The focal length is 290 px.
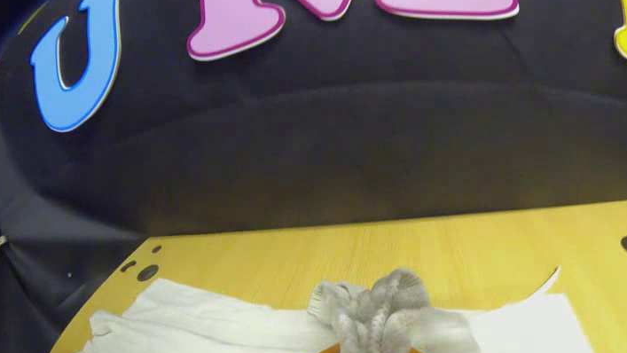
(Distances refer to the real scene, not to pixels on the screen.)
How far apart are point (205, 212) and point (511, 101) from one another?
52.4cm

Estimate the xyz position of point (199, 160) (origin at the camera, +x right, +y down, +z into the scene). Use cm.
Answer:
(-18.1, -3.3, 42.8)

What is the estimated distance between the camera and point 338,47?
0.30 meters

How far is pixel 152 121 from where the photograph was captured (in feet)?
1.30

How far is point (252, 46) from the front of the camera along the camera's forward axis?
1.023 feet

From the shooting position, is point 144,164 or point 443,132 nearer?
point 443,132

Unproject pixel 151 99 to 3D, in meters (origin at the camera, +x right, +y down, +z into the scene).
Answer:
(-0.253, -0.143, 0.373)

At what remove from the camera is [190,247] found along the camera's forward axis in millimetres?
498

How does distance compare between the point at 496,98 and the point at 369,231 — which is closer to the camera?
the point at 496,98

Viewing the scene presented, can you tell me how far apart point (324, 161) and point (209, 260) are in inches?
10.28

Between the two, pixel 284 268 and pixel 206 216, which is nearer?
pixel 284 268

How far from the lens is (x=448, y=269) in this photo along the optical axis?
0.29 metres

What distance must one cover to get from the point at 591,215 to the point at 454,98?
1.016 feet

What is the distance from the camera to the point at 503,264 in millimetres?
264

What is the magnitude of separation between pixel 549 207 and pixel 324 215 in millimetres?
379

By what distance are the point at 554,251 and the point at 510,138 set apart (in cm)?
18.0

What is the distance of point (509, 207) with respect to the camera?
1.201 ft

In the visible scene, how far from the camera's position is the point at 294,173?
41.3 cm

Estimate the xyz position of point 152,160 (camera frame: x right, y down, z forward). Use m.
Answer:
(-0.283, -0.042, 0.442)

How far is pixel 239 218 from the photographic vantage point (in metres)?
0.49

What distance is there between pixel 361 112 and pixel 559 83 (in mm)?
267
